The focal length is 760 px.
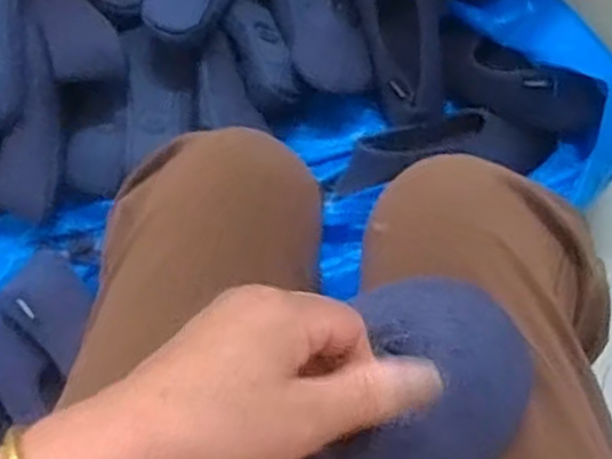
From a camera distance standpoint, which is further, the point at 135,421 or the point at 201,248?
the point at 201,248

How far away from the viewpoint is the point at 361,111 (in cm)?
90.7

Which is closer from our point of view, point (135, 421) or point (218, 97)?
point (135, 421)

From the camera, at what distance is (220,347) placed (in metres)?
0.284

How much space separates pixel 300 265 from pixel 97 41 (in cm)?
50.0

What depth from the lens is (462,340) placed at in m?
0.350

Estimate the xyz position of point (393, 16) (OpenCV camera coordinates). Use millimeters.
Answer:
(100, -243, 856)

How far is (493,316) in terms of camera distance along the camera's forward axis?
361mm

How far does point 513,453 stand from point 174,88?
0.636 meters

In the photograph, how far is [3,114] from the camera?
33.48 inches

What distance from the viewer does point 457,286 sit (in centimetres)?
37.1

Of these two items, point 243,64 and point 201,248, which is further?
point 243,64

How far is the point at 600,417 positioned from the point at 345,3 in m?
0.632

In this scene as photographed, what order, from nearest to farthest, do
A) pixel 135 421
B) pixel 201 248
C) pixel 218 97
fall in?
pixel 135 421
pixel 201 248
pixel 218 97

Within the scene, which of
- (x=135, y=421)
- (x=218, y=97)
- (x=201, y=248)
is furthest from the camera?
(x=218, y=97)

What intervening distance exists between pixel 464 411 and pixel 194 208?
18.2 centimetres

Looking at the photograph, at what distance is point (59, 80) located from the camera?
833mm

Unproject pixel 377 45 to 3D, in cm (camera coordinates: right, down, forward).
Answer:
(8.3, -21.3, 86.8)

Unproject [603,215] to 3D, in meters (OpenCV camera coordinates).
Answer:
(0.365, -0.018, 0.919)

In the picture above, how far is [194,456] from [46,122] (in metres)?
0.671

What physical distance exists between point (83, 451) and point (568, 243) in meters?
0.312

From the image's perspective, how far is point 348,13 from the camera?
0.891 m

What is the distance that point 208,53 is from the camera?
2.858ft
